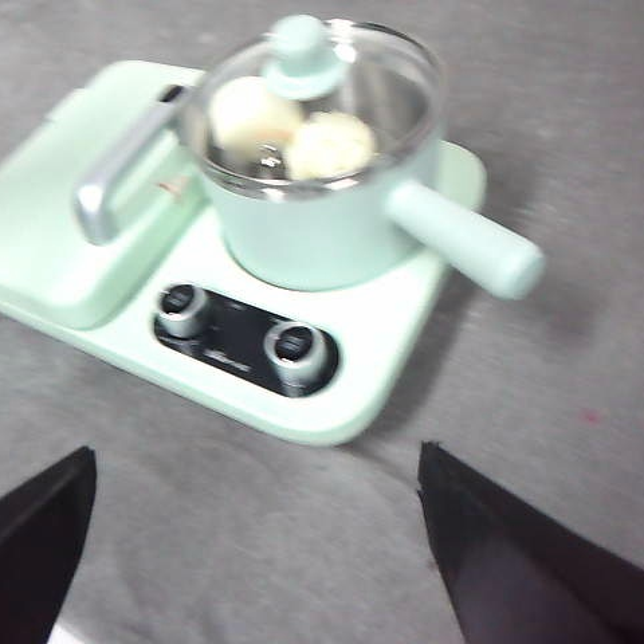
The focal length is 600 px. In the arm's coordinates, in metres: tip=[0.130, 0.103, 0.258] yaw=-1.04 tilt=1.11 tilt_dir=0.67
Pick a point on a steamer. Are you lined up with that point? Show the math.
Steamer: pixel (326, 201)
Spot straight below the gripper: below the image
Offset right in the image ≈ 0.012 m
Offset up in the image ≈ 0.205 m
Image right, in the arm's axes = (cos(yaw), sin(yaw)) = (cos(-1.04), sin(-1.04)) = (0.506, -0.862)
Image up, in the arm's axes = (-sin(yaw), cos(yaw)) = (0.862, 0.506)
Move = offset right * image right + offset up * image up = 0.012 * (0.506, -0.862) + 0.205 * (0.862, 0.506) = (0.183, 0.093) m
New position = tip + move = (0.130, 0.103) + (0.183, 0.093) = (0.313, 0.196) m
Distance to move = sqrt(0.183^2 + 0.093^2) = 0.205 m
Lined up (within 0.02 m)? 0.205 >= 0.02, so no
